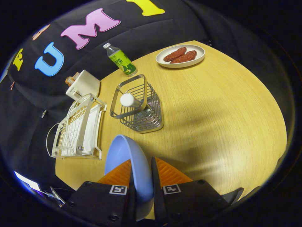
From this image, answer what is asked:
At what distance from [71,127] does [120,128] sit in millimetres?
388

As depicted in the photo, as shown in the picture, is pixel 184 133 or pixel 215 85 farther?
pixel 215 85

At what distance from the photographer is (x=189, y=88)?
0.243 m

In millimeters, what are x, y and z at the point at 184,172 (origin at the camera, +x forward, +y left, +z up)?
(149, -61, -121)

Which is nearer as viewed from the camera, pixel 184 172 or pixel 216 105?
pixel 184 172

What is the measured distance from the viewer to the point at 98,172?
0.226 metres

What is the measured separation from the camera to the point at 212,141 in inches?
6.16

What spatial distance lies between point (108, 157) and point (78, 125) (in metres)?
0.321

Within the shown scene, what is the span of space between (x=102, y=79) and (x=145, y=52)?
0.353 metres

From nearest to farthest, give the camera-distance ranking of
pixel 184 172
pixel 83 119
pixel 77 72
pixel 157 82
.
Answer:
pixel 184 172 < pixel 83 119 < pixel 157 82 < pixel 77 72

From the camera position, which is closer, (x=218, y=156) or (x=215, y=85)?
(x=218, y=156)

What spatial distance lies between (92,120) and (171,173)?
0.358m

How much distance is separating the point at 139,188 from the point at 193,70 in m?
0.336

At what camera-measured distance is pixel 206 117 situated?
18.7 cm

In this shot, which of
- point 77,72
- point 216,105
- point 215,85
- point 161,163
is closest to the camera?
point 161,163

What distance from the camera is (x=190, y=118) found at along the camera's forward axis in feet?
0.661

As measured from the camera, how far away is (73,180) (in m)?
0.246

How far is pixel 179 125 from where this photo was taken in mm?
205

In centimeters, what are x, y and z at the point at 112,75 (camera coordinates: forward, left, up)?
(55.5, 23.1, 26.9)

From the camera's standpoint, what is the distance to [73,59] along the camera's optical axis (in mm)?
447

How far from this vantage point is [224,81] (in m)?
0.203

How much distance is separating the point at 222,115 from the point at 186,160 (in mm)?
122

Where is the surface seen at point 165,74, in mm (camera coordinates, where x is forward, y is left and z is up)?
(317, -49, 149)
